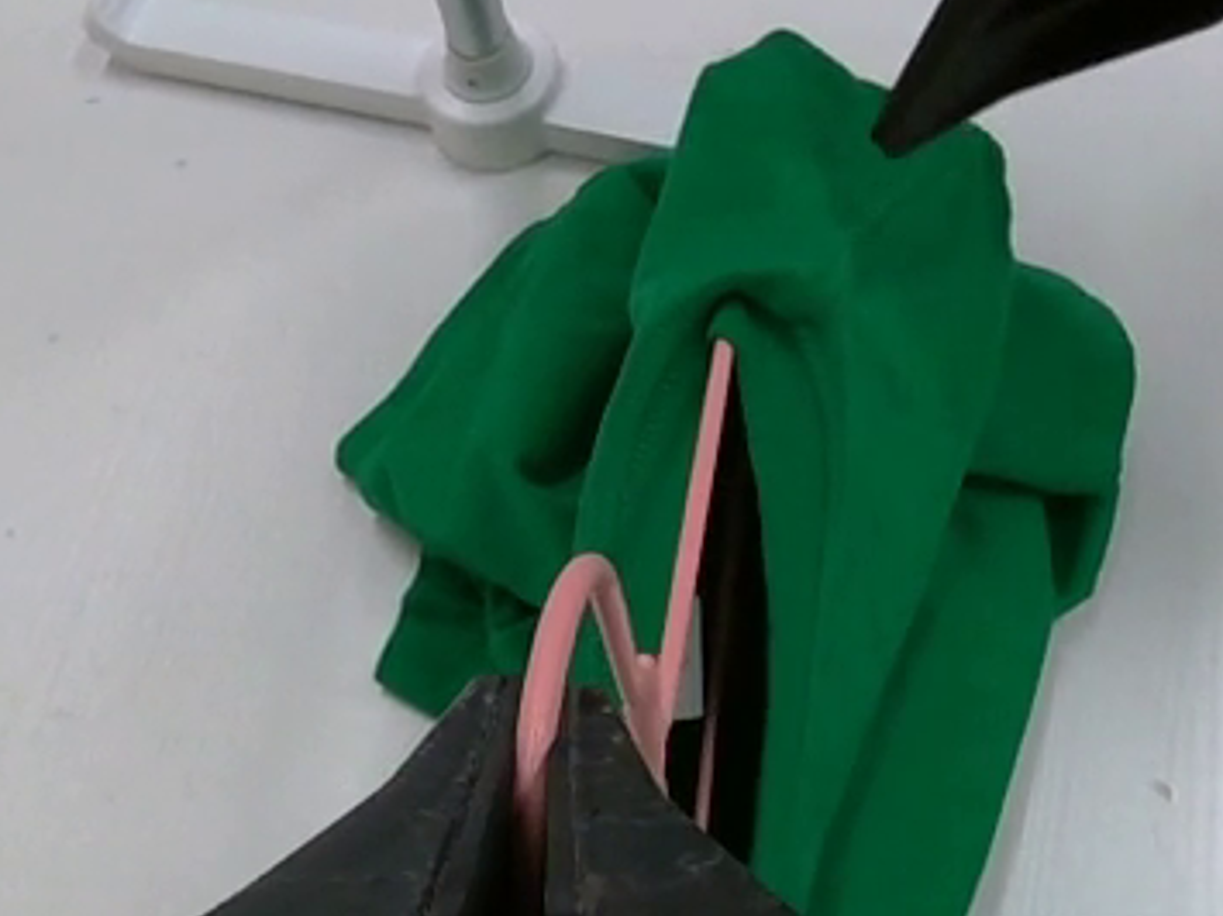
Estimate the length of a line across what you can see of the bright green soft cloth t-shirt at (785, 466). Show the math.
True span ≈ 23.7 cm
Endpoints: (469, 295), (1060, 615)
Span in pixels = √((1060 - 469)² + (615 - 295)²) = 672 px
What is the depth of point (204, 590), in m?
0.493
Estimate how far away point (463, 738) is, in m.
0.123
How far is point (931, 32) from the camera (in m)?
0.287
